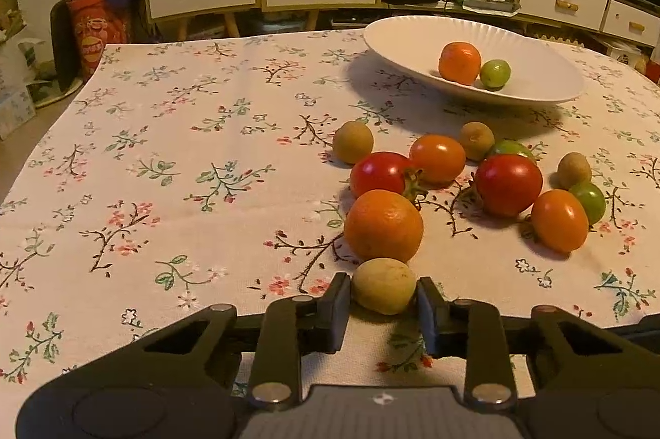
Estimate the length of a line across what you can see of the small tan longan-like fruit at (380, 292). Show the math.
True size ≈ 2.3 cm
Edges: (374, 312), (391, 259)
Size in the image = √((391 - 374)² + (312 - 259)²) = 56 px
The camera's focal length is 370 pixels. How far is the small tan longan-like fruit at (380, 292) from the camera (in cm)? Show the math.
Depth = focal length × true size / size in the image = 370 × 2.3 / 56 = 15.2 cm
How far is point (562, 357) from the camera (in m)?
0.067
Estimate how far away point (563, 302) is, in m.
0.170
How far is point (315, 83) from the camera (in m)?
0.316
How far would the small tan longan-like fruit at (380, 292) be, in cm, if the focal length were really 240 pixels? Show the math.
Depth = focal length × true size / size in the image = 240 × 2.3 / 56 = 9.9 cm
